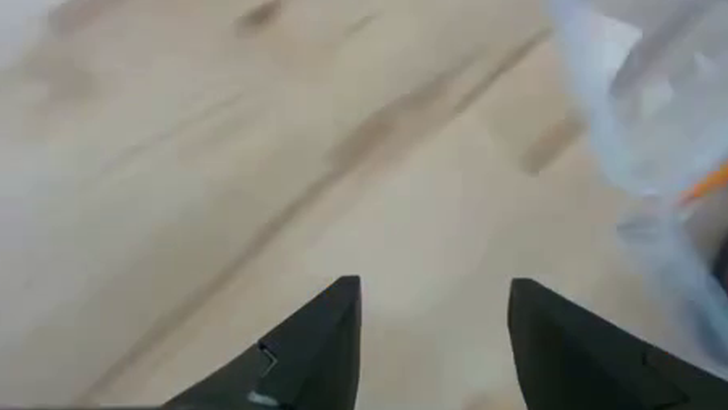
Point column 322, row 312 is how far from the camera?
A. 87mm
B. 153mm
A.
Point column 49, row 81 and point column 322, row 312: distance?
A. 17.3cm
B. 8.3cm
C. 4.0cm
A.
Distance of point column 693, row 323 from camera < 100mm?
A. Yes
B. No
B.
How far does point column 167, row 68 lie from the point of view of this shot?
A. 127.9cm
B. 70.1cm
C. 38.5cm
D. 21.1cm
D.
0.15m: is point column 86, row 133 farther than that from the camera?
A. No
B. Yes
B.
